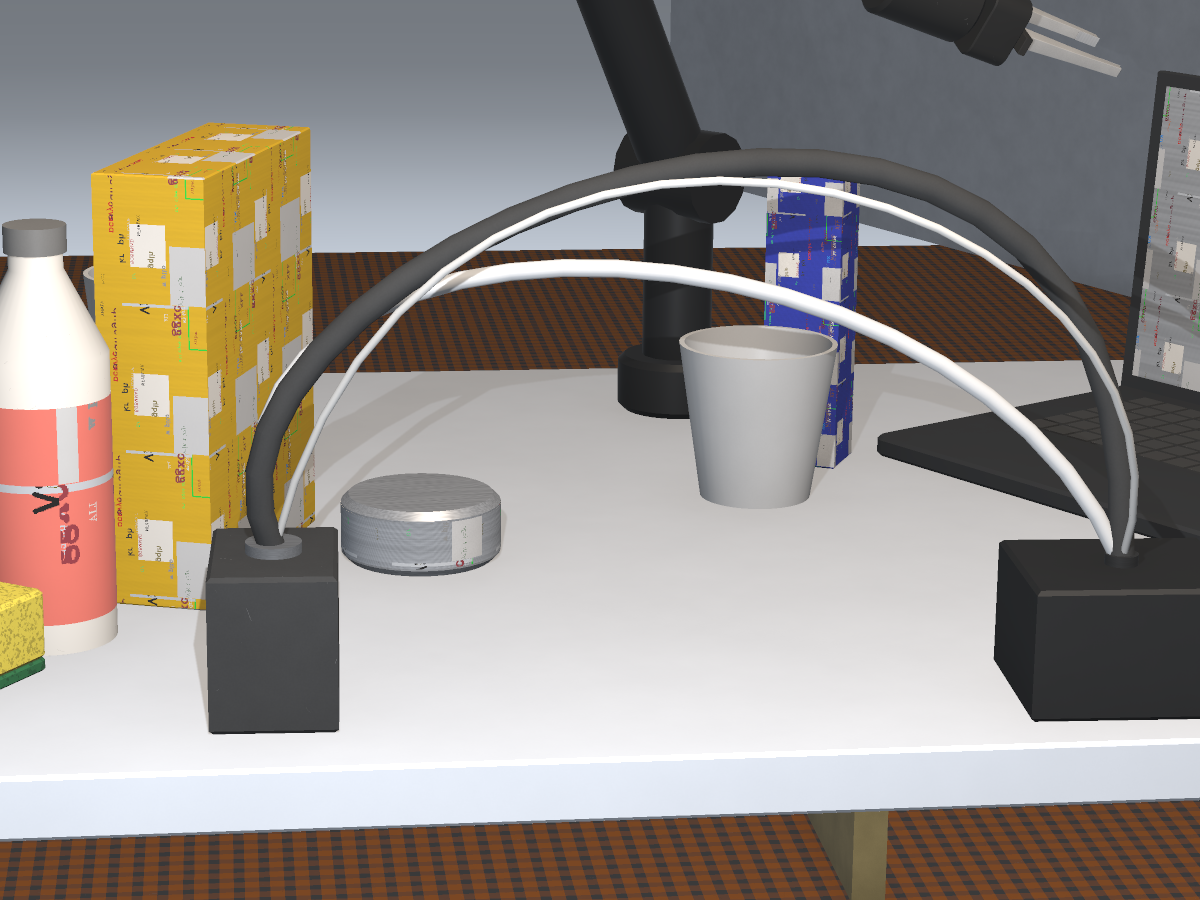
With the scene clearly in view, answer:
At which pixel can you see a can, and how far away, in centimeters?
(420, 524), 159.6 centimeters

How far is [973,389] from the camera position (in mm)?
1406

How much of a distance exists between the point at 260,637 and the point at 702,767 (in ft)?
0.67

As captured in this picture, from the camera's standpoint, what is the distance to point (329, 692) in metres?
1.37

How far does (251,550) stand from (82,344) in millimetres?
146

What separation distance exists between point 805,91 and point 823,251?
4.87 m

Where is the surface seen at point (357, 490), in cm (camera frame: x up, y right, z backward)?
(-2.2, -12.9, -163.7)

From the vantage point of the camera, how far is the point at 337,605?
53.56 inches

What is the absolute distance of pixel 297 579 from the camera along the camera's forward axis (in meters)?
1.36

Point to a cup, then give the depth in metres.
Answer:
(756, 411), 1.715 metres

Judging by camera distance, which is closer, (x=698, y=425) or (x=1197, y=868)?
(x=698, y=425)

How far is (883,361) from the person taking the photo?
526.2 cm

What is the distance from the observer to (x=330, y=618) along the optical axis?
4.468 ft

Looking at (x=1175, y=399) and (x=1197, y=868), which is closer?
(x=1175, y=399)

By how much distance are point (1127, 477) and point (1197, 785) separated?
0.14 meters

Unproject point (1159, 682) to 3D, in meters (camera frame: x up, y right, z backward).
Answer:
(-0.106, 0.255, -1.400)

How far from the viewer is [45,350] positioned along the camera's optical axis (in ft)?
4.73

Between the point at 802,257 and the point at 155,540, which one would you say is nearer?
the point at 155,540

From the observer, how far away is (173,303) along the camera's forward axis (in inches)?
59.39
